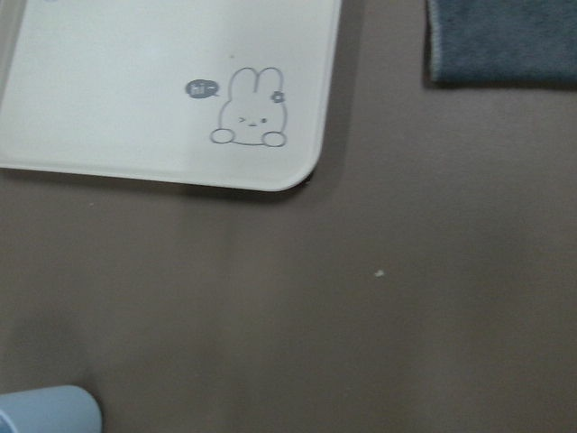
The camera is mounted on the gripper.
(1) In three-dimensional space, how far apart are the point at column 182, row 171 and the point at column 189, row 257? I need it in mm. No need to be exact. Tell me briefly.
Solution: It's about 67 mm.
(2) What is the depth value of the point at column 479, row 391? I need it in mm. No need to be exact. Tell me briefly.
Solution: 265 mm, roughly.
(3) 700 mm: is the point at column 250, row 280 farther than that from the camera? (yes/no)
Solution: no
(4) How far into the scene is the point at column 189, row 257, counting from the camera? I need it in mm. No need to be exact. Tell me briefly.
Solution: Estimated at 316 mm.
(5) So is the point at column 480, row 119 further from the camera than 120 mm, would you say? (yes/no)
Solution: yes
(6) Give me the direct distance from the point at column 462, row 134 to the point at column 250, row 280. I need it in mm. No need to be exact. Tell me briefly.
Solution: Best guess: 182 mm.
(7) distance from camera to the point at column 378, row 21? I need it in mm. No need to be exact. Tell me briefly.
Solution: Looks like 314 mm.
